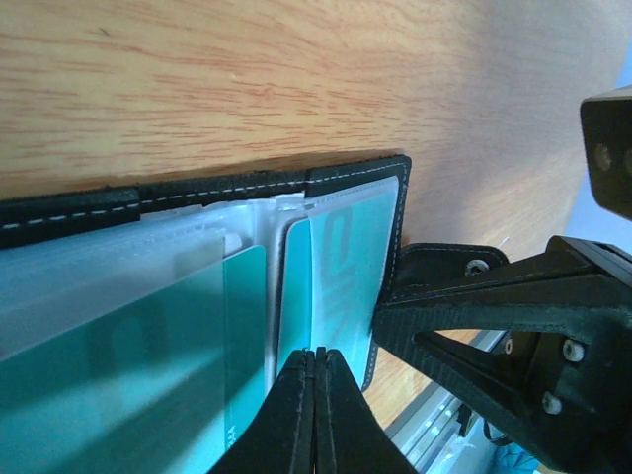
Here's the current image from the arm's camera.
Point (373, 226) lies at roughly twelve centimetres from the camera.
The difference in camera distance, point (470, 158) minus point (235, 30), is twelve centimetres.
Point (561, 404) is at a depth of twelve centimetres.
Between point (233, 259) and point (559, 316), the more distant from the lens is point (559, 316).
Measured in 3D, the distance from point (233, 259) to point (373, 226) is six centimetres.
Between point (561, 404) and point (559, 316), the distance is three centimetres.
